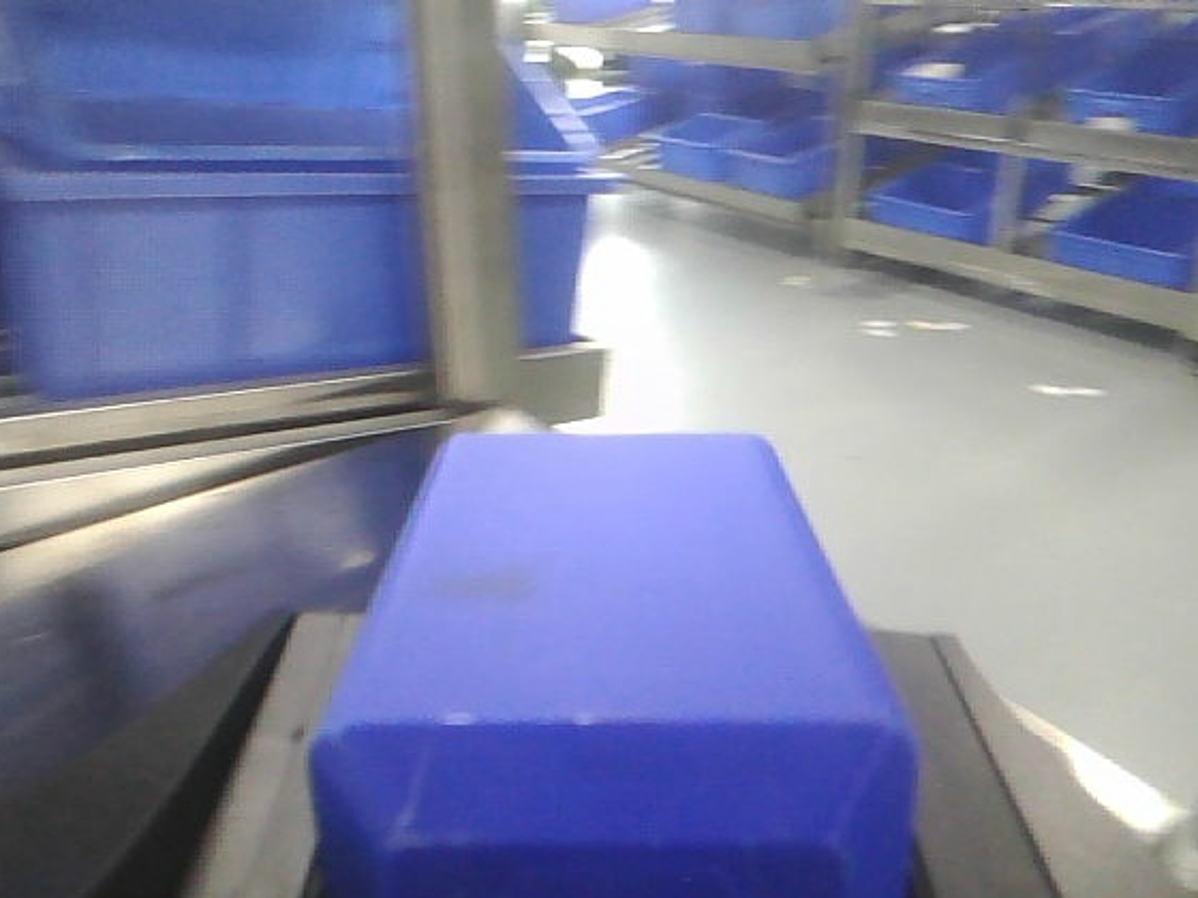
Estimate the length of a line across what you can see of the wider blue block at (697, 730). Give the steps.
True span ≈ 4.1 cm
Opposite edges: (319, 730), (910, 730)
Span in the image = 910 - 319 = 591 px
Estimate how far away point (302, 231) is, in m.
0.76
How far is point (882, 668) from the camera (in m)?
0.08
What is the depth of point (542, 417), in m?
0.90
